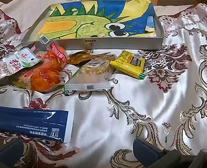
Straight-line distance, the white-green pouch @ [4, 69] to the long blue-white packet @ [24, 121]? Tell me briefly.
About 159 millimetres apart.
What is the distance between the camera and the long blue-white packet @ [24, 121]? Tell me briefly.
Looks like 211 millimetres.
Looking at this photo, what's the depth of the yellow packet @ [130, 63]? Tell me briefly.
Its depth is about 287 millimetres.
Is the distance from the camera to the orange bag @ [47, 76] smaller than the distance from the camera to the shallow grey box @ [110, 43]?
Yep.
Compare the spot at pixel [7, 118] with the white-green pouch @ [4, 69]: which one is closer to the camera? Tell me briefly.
the spot at pixel [7, 118]
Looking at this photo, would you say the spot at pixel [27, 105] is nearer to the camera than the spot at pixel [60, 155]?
Nope.
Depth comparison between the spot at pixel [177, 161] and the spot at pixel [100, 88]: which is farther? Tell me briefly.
That would be the spot at pixel [100, 88].
